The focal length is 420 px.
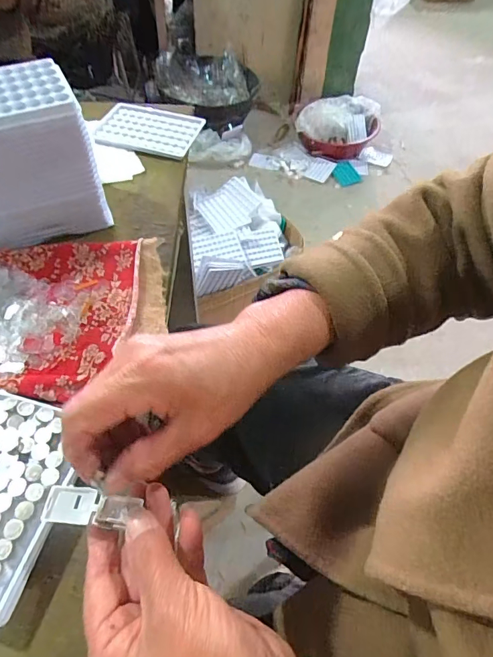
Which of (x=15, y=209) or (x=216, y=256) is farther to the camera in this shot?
(x=216, y=256)

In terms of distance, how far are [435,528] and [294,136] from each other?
1718 mm

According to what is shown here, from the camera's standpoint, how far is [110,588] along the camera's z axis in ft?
0.73

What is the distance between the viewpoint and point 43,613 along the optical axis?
9.92 inches

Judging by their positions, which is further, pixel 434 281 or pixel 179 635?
pixel 434 281

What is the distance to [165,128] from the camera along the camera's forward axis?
54.5cm

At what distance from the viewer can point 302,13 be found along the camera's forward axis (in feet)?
5.01

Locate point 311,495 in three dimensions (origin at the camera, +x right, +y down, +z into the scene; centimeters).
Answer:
(5.1, 13.2, 32.9)

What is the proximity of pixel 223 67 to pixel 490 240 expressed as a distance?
1.70 meters

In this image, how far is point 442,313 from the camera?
31.8 centimetres

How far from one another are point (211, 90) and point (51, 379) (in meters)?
1.64

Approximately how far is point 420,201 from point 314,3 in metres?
1.61

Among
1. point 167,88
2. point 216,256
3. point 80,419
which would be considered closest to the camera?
point 80,419

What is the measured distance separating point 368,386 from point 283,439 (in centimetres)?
10.2

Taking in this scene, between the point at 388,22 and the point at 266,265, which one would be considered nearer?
the point at 266,265

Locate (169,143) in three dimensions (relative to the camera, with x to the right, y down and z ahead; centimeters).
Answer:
(-9.7, -23.3, 52.5)

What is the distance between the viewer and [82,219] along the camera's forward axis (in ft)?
1.40

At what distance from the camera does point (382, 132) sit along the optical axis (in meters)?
1.74

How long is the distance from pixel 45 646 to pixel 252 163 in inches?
66.15

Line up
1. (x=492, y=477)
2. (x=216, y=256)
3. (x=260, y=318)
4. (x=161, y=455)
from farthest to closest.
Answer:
1. (x=216, y=256)
2. (x=260, y=318)
3. (x=161, y=455)
4. (x=492, y=477)

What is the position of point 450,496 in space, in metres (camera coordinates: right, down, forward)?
(0.085, 0.070, 0.174)

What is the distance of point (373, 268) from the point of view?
0.899ft

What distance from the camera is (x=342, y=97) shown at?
1.72m
